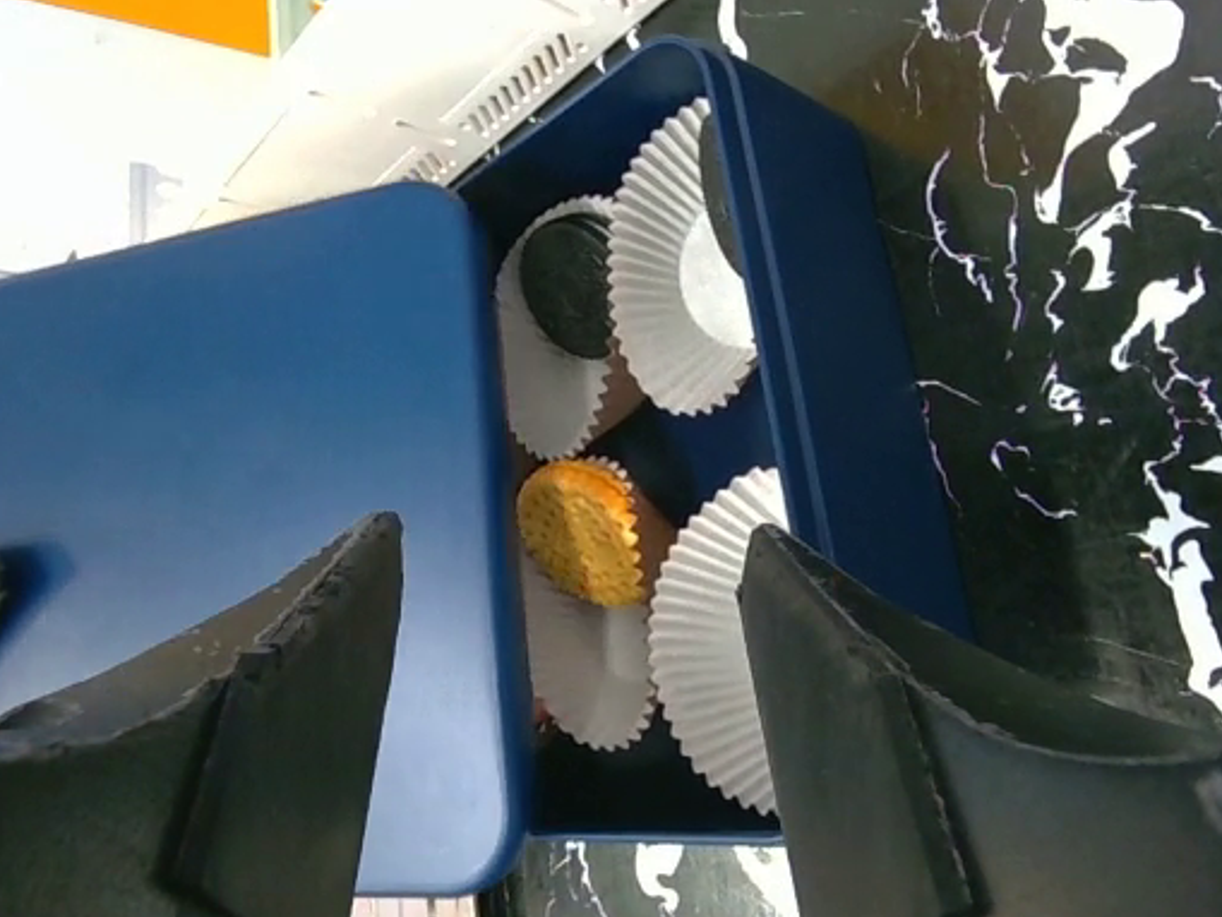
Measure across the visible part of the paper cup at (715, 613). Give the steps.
Actual size: about 6.9 cm
Edge pixels: (709, 781), (721, 493)
Size in pixels = sqrt((721 - 709)^2 + (781 - 493)^2) = 288 px
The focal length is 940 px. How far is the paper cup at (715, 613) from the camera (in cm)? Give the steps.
Depth = focal length * actual size / size in pixels = 940 * 6.9 / 288 = 22.5 cm
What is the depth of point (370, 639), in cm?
12.9
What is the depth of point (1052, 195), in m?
0.209
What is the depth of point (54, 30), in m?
0.324
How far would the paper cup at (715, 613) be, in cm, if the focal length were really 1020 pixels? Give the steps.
Depth = focal length * actual size / size in pixels = 1020 * 6.9 / 288 = 24.4 cm
